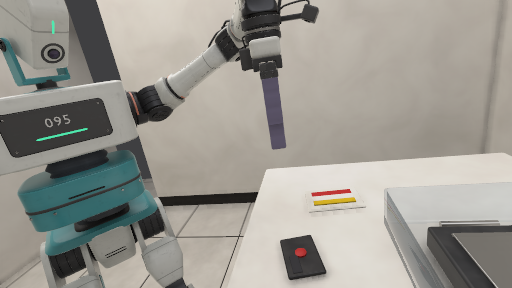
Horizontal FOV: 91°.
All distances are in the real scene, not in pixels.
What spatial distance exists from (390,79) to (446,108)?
16.67 inches

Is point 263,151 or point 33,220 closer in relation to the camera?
point 33,220

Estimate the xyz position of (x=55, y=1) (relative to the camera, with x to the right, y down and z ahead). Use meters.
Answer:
(-0.417, -0.296, 0.524)

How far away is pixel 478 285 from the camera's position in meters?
0.384

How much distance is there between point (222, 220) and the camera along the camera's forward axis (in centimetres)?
202.7

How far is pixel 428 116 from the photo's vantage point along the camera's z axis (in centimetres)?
173.3

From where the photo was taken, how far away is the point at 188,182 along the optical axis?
227.3 cm

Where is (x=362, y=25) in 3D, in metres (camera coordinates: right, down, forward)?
(0.687, -0.764, 1.626)

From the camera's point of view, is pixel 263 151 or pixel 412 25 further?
pixel 263 151

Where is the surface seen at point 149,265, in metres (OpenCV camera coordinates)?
(-0.362, 0.413, 0.857)

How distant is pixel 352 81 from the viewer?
174.7 centimetres

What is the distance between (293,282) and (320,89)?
4.940 ft

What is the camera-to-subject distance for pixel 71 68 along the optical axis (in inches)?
93.89

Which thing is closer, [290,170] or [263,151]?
[290,170]

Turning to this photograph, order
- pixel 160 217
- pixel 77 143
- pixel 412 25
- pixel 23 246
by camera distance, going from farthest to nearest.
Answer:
pixel 23 246
pixel 412 25
pixel 160 217
pixel 77 143

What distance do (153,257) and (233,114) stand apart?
1289 millimetres

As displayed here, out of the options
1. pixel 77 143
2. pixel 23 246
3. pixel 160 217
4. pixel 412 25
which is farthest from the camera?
pixel 23 246

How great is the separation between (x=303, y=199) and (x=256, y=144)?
125.4 cm

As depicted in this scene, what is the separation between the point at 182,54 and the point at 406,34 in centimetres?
153.8

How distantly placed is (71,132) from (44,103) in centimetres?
8.1

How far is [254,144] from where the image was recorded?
2.035m

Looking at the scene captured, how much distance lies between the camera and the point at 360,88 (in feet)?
5.750

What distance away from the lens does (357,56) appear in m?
1.690
